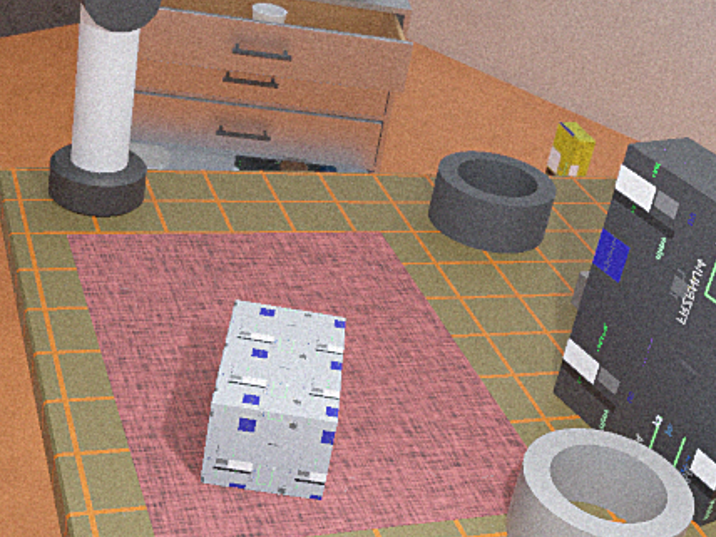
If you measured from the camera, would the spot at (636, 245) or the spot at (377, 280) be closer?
The spot at (636, 245).

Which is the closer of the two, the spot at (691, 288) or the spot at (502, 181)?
The spot at (691, 288).

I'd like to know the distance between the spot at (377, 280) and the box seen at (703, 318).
31.9 centimetres.

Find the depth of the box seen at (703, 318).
81.0 centimetres.

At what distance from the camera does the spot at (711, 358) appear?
80.8 centimetres.

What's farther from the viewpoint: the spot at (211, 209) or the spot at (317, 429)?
The spot at (211, 209).

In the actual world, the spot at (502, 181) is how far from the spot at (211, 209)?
28.0 centimetres.

